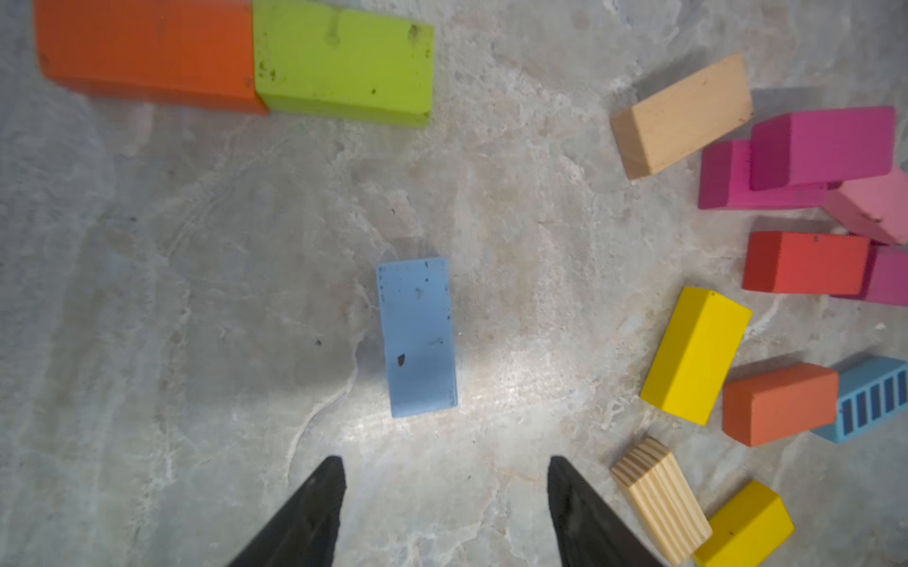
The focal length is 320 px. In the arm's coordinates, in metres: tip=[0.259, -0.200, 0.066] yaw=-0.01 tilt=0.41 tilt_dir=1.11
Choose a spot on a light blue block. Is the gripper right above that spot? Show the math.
Light blue block: at (417, 339)
Spot straight below the gripper: (430, 408)
Error right in the image ~ -0.005 m
Error up in the image ~ 0.028 m
Image right, in the arm's axes = (cos(yaw), sin(yaw)) = (cos(-0.01), sin(-0.01)) = (1.000, -0.010)
Image up, in the arm's axes = (-sin(yaw), cos(yaw)) = (0.010, 1.000)
Move = error right * image right + error up * image up = -0.005 * (1.000, -0.010) + 0.028 * (0.010, 1.000) = (-0.005, 0.028) m
Target = tip + move = (0.259, -0.200) + (-0.005, 0.028) = (0.254, -0.172) m
Length of the move = sqrt((-0.005)**2 + 0.028**2) = 0.028 m
Lined up (within 0.02 m)? 0.028 >= 0.02, so no
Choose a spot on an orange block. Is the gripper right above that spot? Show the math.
Orange block: at (147, 48)
Spot straight below the gripper: (430, 408)
Error right in the image ~ -0.090 m
Error up in the image ~ 0.122 m
Image right, in the arm's axes = (cos(yaw), sin(yaw)) = (cos(-0.01), sin(-0.01)) = (1.000, -0.010)
Image up, in the arm's axes = (-sin(yaw), cos(yaw)) = (0.010, 1.000)
Move = error right * image right + error up * image up = -0.090 * (1.000, -0.010) + 0.122 * (0.010, 1.000) = (-0.089, 0.123) m
Target = tip + move = (0.259, -0.200) + (-0.089, 0.123) = (0.170, -0.077) m
Length of the move = sqrt((-0.089)**2 + 0.123**2) = 0.152 m
Lined up (within 0.02 m)? 0.152 >= 0.02, so no
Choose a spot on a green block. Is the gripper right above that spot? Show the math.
Green block: at (344, 64)
Spot straight below the gripper: (430, 408)
Error right in the image ~ -0.030 m
Error up in the image ~ 0.123 m
Image right, in the arm's axes = (cos(yaw), sin(yaw)) = (cos(-0.01), sin(-0.01)) = (1.000, -0.010)
Image up, in the arm's axes = (-sin(yaw), cos(yaw)) = (0.010, 1.000)
Move = error right * image right + error up * image up = -0.030 * (1.000, -0.010) + 0.123 * (0.010, 1.000) = (-0.029, 0.123) m
Target = tip + move = (0.259, -0.200) + (-0.029, 0.123) = (0.230, -0.077) m
Length of the move = sqrt((-0.029)**2 + 0.123**2) = 0.126 m
Lined up (within 0.02 m)? 0.126 >= 0.02, so no
